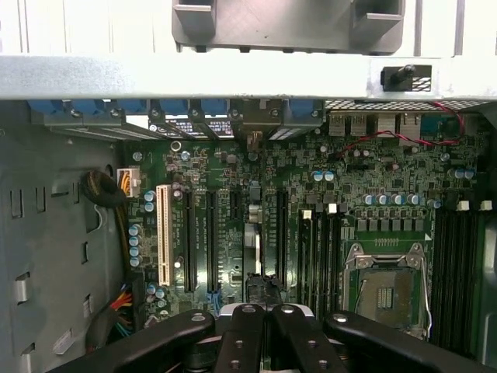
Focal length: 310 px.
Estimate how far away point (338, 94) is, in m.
0.116
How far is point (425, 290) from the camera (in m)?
0.276
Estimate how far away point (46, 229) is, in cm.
17.1
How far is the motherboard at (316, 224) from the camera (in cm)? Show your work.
Physical span ~ 27.8 cm
Endpoints: (128, 218), (438, 228)
Span in pixels = sqrt((438 - 128)**2 + (228 - 218)**2) = 310 px
Depth = focal length * physical span / span in pixels = 310 * 27.8 / 310 = 27.8 cm
